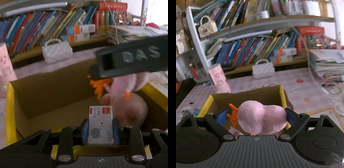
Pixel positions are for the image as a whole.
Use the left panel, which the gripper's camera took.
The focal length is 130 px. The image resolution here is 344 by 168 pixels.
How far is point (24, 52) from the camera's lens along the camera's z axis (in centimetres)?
57.7

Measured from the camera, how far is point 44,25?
0.562 meters

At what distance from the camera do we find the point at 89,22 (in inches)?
25.56

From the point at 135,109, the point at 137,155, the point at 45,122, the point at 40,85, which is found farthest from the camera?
the point at 45,122

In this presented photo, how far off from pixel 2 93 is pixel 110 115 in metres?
0.384

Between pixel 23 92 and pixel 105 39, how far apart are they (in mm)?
571

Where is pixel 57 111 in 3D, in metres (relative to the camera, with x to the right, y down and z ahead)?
(-0.070, 0.070, 0.314)

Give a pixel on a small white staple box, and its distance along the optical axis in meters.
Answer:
[100, 125], 0.128 meters

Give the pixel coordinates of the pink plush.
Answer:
[128, 82]

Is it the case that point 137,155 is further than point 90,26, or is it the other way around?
point 90,26

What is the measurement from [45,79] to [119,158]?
0.234m

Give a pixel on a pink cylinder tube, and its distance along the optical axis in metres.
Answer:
[0, 69], 0.320 metres

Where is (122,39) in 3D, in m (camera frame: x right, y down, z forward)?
(0.165, -0.202, 0.519)

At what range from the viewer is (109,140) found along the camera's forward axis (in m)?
0.115

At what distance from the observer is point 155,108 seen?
18.9cm

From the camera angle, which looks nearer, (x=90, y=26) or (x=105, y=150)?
(x=105, y=150)

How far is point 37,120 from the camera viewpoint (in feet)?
0.964

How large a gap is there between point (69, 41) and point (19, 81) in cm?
43.3

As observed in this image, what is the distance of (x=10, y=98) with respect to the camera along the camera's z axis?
0.663 feet

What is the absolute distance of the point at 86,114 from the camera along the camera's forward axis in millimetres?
305
